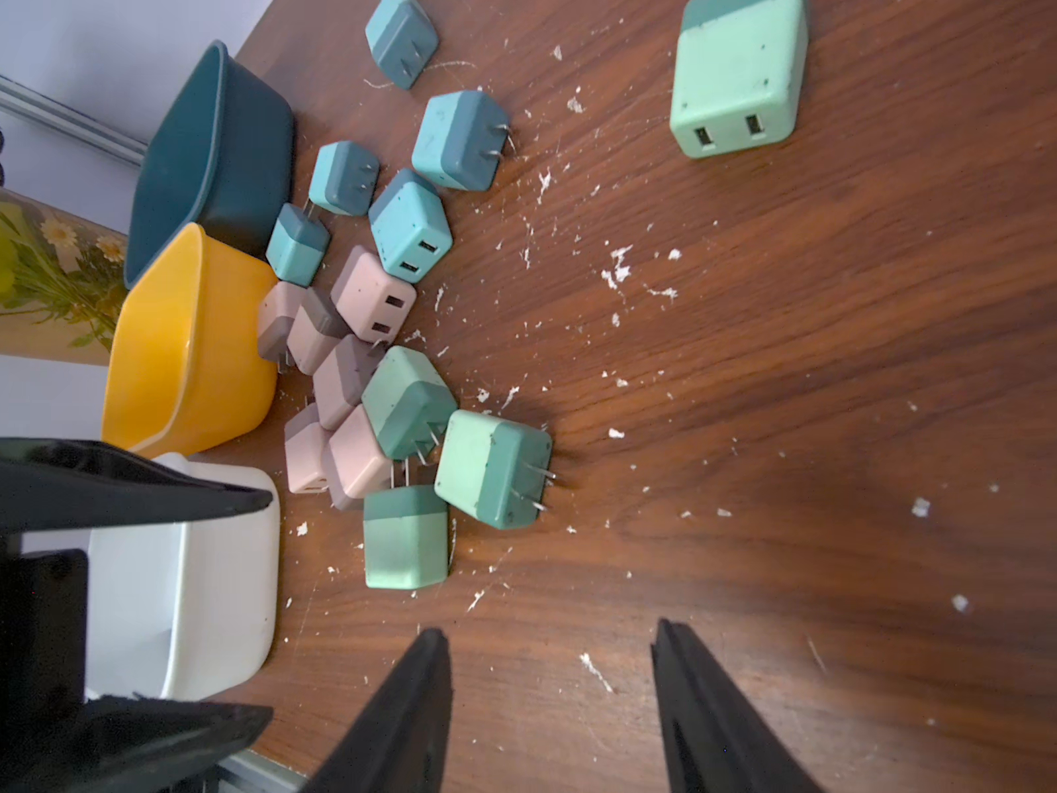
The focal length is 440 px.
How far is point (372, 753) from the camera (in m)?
0.062
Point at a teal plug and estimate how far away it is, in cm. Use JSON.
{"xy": [744, 40], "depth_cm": 15.6}
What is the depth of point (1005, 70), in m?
0.133
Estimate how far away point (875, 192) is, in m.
0.148
